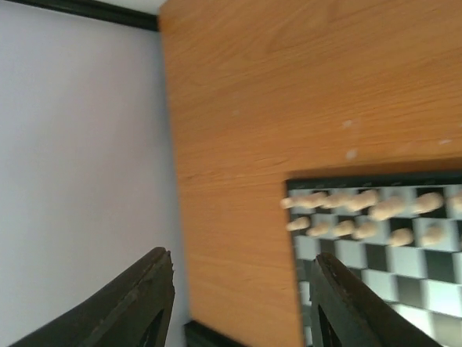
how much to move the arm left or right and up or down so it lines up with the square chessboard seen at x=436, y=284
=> right 19.2 cm, then down 17.3 cm
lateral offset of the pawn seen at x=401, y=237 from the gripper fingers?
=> right 16.4 cm
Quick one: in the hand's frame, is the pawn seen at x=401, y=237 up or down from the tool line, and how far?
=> down 14.2 cm
